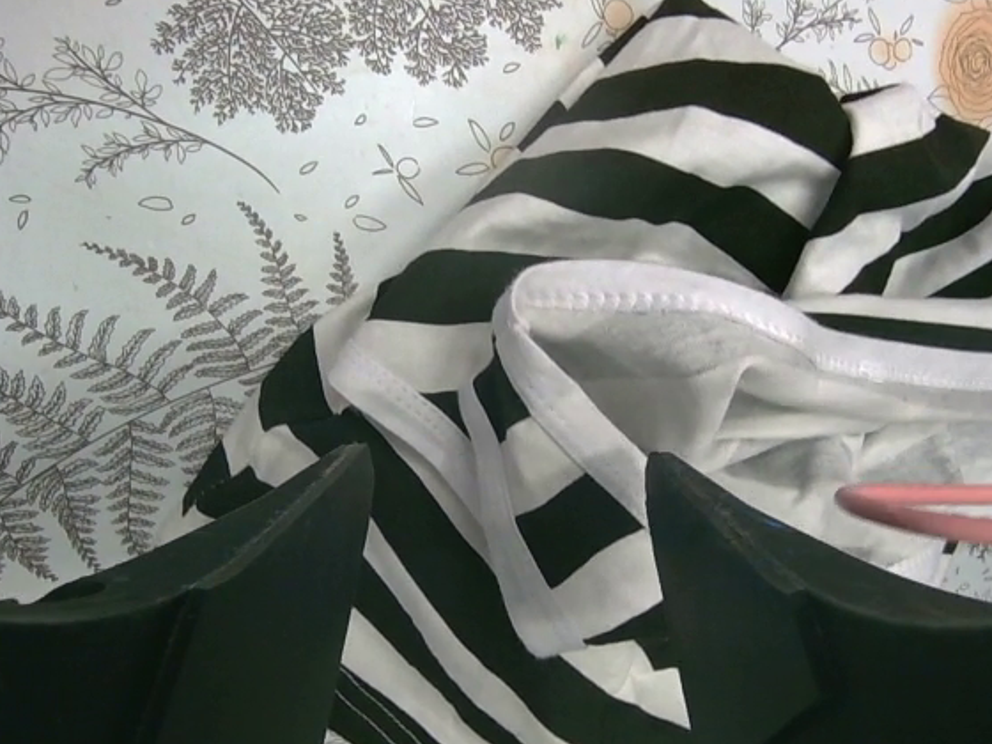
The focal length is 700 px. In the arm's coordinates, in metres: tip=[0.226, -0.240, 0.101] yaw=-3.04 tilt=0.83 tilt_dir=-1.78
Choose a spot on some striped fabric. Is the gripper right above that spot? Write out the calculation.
Striped fabric: pixel (509, 661)
Spot straight below the gripper: (483, 452)
Offset right in the picture ≈ 0.014 m
Offset up in the picture ≈ -0.067 m
Picture right, in the arm's axes = (cos(yaw), sin(yaw)) = (cos(-3.04), sin(-3.04)) = (-0.995, -0.101)
Picture up, in the arm's axes = (-sin(yaw), cos(yaw)) = (0.101, -0.995)
Move = offset right × picture right + offset up × picture up = 0.014 × (-0.995, -0.101) + (-0.067) × (0.101, -0.995) = (-0.021, 0.065) m
Goal = tip + move = (0.226, -0.240) + (-0.021, 0.065) = (0.205, -0.175) m
Length of the move = √((-0.021)² + 0.065²) = 0.068 m
Lined up (within 0.02 m)? 0.068 ≥ 0.02, so no
